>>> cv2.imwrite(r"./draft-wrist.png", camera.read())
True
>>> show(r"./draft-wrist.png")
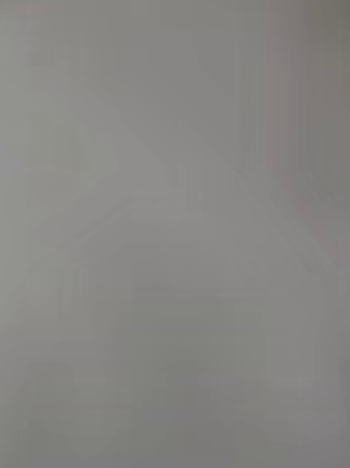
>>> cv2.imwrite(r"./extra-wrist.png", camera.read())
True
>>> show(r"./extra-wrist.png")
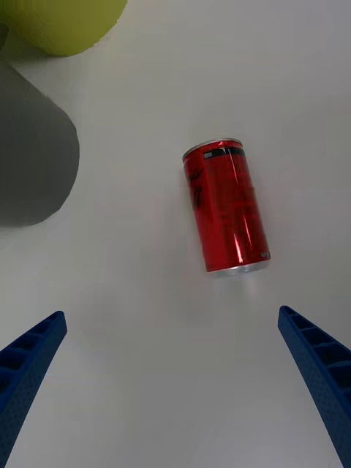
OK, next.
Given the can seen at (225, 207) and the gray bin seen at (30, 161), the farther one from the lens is the gray bin.
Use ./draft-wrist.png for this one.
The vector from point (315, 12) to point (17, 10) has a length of 6.4 inches.
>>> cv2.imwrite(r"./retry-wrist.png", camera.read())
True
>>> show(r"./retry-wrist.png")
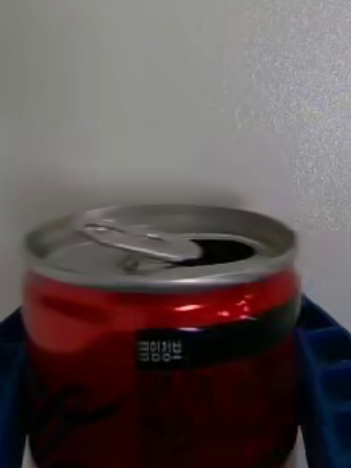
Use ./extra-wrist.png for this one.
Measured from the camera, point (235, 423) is 9.8 inches away.
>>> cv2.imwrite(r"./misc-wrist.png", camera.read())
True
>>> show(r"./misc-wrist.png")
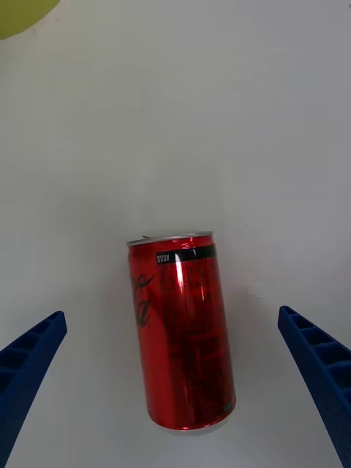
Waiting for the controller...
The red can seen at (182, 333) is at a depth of 5.8 inches.
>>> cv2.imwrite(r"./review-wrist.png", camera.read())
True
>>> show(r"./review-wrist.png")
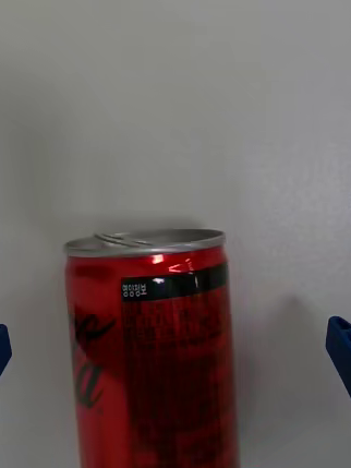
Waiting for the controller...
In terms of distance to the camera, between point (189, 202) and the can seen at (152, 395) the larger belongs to point (189, 202).
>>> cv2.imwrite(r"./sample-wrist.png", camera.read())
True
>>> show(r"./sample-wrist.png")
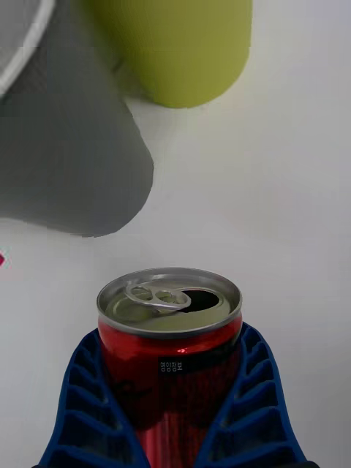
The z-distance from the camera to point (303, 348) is 10.7 inches.
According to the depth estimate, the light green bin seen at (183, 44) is 10.8 inches from the camera.
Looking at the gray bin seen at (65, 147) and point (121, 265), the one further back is point (121, 265).
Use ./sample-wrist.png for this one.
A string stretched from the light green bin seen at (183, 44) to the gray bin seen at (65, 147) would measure 6.6 inches.
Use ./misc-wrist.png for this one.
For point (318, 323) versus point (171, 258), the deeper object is point (318, 323).
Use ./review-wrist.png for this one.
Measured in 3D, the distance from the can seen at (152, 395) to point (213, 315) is 1.1 inches.
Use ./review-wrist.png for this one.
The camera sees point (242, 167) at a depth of 6.2 inches.
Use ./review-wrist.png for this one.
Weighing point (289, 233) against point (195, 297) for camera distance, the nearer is point (195, 297).
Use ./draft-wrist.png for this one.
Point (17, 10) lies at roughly 13.2 inches from the camera.
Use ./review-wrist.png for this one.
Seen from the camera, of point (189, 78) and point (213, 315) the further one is point (189, 78).
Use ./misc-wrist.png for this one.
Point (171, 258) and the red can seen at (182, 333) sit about 1.5 inches from each other.
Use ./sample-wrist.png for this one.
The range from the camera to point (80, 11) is 6.9 inches.
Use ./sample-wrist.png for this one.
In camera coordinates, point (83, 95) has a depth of 7.5 inches.
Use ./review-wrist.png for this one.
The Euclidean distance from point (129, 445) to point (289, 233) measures 3.5 inches.
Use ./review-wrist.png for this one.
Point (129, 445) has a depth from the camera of 4.8 inches.
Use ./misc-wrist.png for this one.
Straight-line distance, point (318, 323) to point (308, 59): 6.6 inches.
